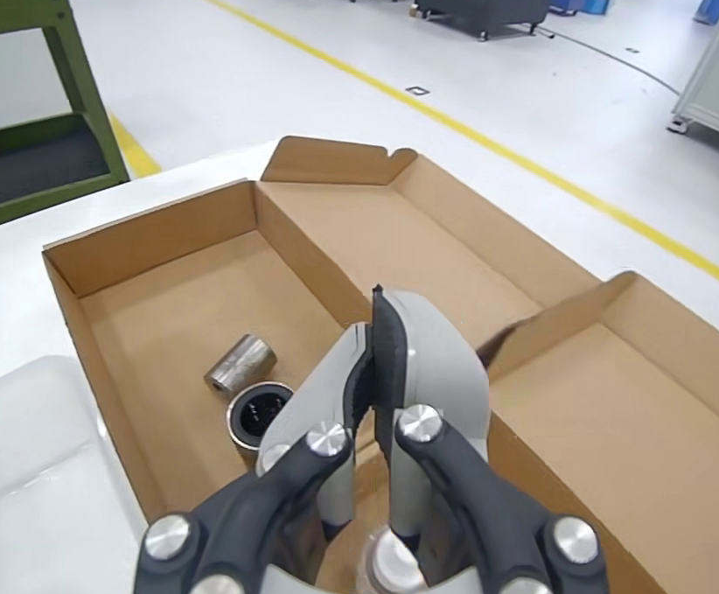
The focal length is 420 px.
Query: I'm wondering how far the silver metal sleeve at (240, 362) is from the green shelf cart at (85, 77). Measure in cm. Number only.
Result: 66.8
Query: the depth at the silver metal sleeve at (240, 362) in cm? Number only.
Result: 36.3
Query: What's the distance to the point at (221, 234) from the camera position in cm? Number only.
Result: 49.1
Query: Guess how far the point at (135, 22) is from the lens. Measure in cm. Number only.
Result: 296.6
